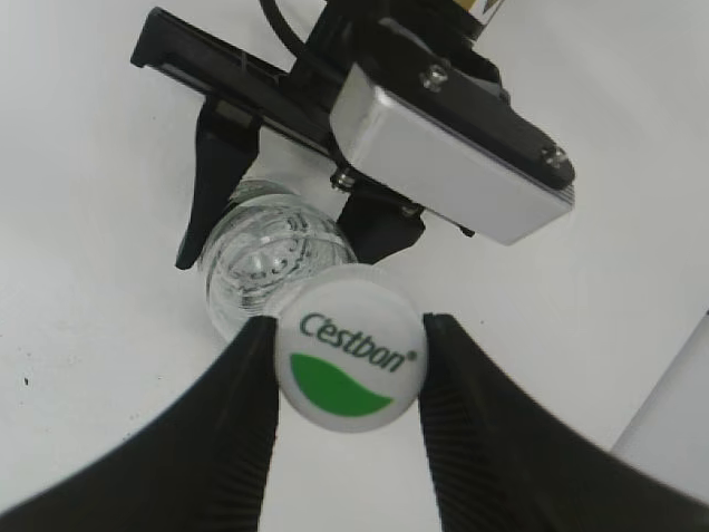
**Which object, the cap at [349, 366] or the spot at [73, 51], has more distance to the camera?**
My answer is the spot at [73, 51].

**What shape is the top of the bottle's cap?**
Round, like a circle.

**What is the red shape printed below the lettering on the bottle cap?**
The shape is green, not red.

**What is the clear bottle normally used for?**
It is normally used to hold a drink such as water.

